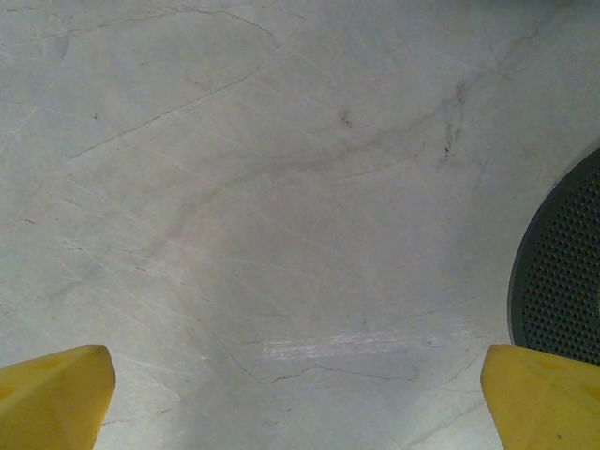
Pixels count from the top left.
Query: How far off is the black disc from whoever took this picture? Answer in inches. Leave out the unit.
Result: 8.4
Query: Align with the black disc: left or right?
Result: right
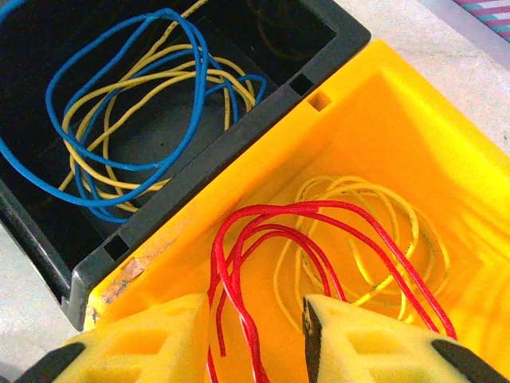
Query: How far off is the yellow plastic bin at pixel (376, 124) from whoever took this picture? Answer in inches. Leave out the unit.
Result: 5.3
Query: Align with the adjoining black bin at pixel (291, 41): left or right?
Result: right
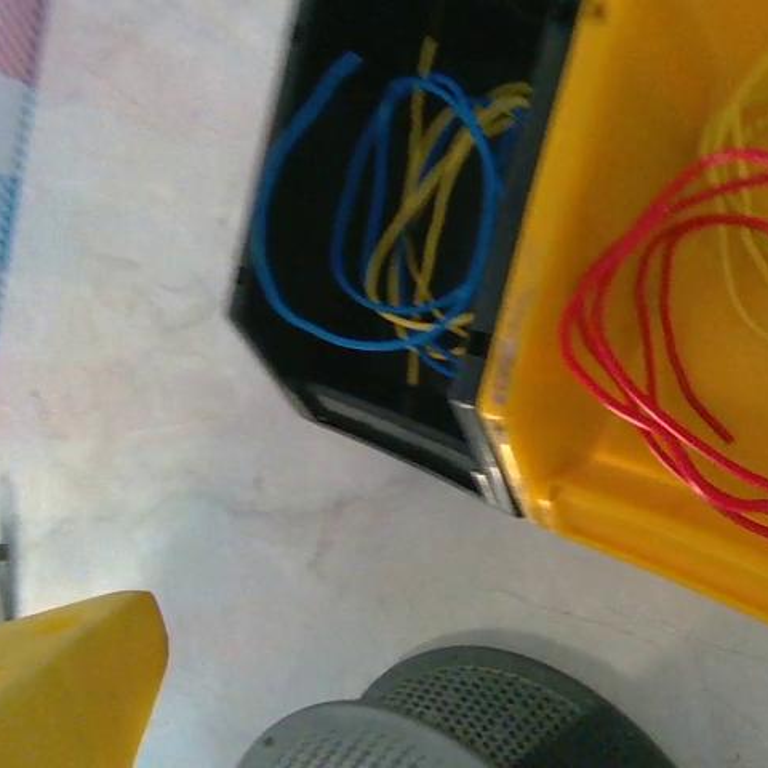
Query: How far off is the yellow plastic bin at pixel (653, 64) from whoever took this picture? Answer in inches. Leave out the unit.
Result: 6.7
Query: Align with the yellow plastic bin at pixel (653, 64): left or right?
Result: right
